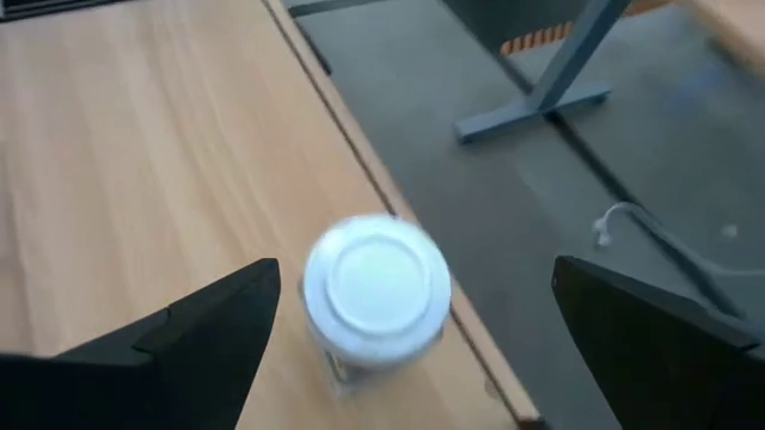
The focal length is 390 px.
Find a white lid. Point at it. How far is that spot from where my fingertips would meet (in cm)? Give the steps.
Where the fingertips would meet: at (418, 278), depth ≈ 10.9 cm
White lid: at (375, 280), depth ≈ 11.7 cm
Ahead = object depth - fingertip depth = 11.7 - 10.9 = 0.8 cm
Right of the fingertips ≈ -1.2 cm
Down from the fingertips ≈ 0.2 cm
Straight-line distance = √(ahead² + right² + down²) = √(0.8² + (-1.2)² + 0.2²) = 1.5 cm
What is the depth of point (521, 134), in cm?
150.5
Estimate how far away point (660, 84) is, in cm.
183.2
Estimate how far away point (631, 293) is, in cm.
8.0
